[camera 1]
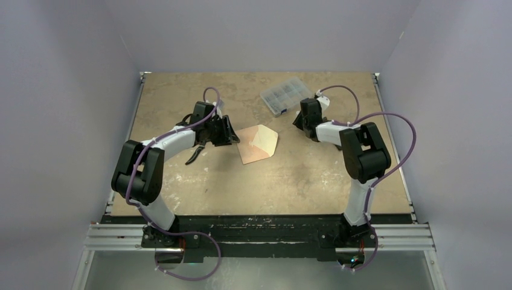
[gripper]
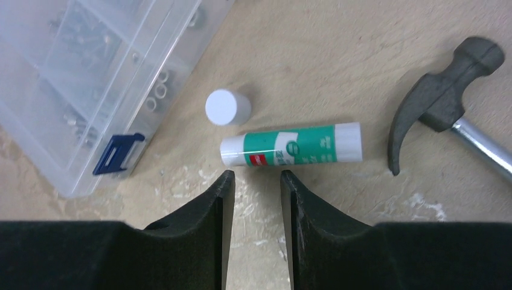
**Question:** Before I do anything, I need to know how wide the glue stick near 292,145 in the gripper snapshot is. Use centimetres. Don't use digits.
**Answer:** two centimetres

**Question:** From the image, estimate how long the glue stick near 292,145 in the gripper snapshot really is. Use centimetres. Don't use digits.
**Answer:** seven centimetres

